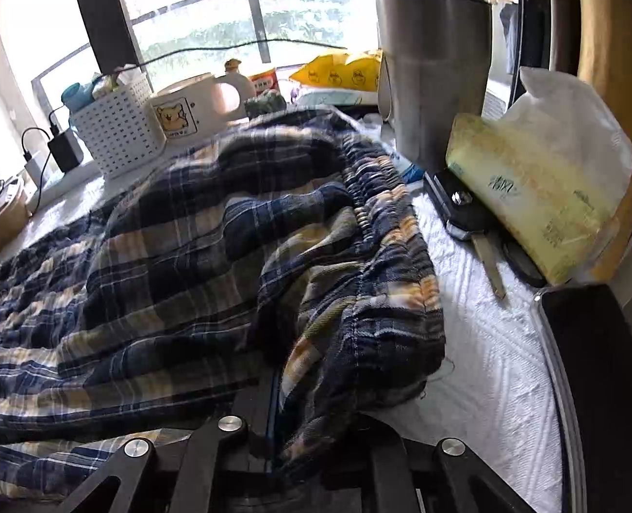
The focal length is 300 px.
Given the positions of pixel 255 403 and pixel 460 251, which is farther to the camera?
pixel 460 251

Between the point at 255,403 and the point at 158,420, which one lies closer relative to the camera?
the point at 255,403

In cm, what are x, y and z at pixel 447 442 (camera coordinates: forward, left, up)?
(6.5, -3.8, -5.0)

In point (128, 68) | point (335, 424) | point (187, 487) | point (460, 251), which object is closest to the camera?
point (187, 487)

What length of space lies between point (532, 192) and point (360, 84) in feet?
0.789

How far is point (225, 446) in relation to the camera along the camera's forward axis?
0.065 meters

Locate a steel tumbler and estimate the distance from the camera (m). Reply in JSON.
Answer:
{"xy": [434, 64], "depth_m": 0.162}

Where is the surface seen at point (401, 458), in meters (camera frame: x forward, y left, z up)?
(0.062, -0.023, -0.051)

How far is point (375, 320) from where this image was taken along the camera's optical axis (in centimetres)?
7.7

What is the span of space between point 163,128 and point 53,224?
0.202 metres

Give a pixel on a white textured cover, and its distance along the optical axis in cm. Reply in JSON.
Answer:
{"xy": [490, 374], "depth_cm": 11.9}

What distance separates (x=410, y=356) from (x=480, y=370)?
8.0cm

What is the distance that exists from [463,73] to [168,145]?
359mm

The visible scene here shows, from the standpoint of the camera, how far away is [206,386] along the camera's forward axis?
117 mm

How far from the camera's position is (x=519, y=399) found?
0.352 ft

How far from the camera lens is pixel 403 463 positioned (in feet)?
0.196

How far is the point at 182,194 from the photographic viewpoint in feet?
0.450

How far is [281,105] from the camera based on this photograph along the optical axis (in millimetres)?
316

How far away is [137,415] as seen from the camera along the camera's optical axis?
111 millimetres
